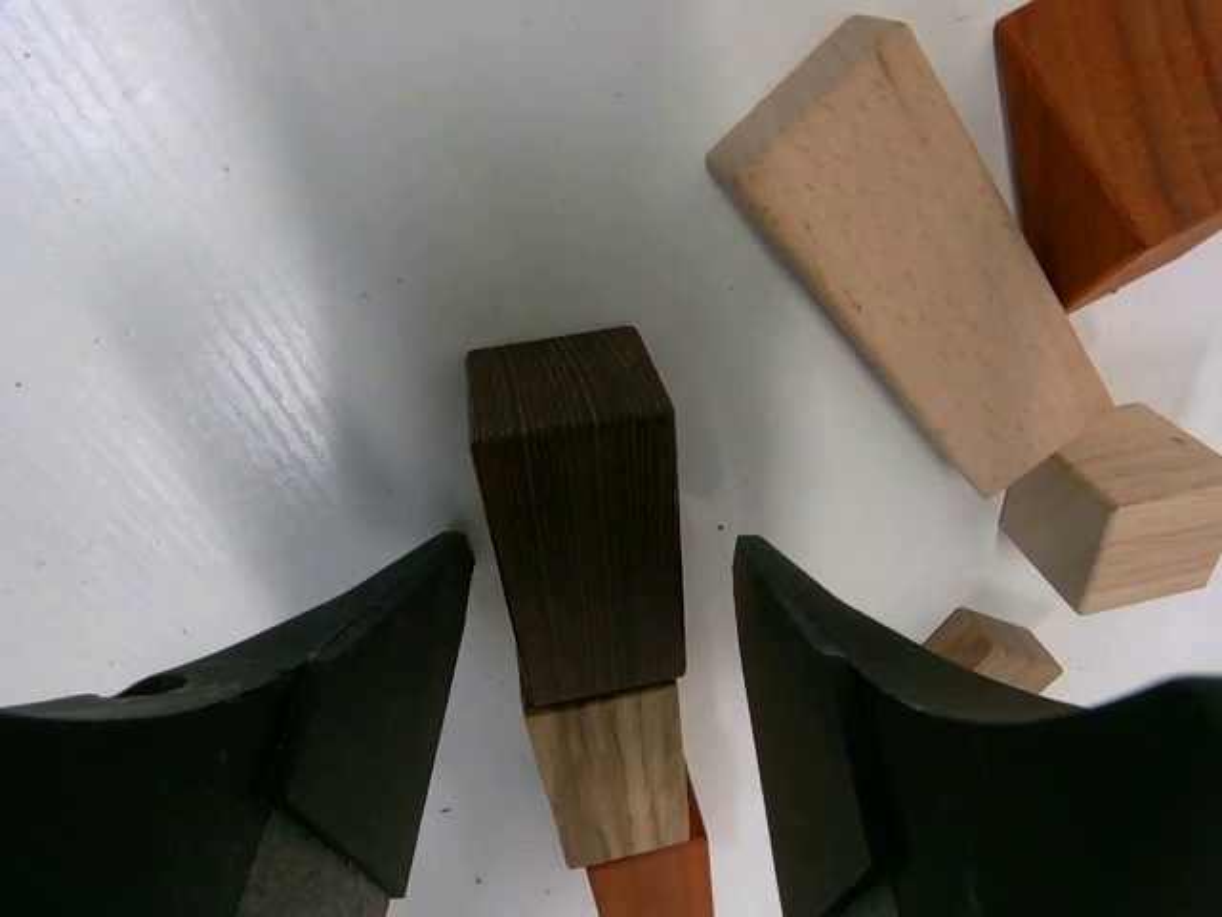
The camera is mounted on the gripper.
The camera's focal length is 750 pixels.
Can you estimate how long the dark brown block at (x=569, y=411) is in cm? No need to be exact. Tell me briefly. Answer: Estimated 6 cm.
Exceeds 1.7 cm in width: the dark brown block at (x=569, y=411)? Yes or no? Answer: Yes.
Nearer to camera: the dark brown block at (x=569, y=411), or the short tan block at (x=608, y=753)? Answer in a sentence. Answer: The dark brown block is nearer the lens.
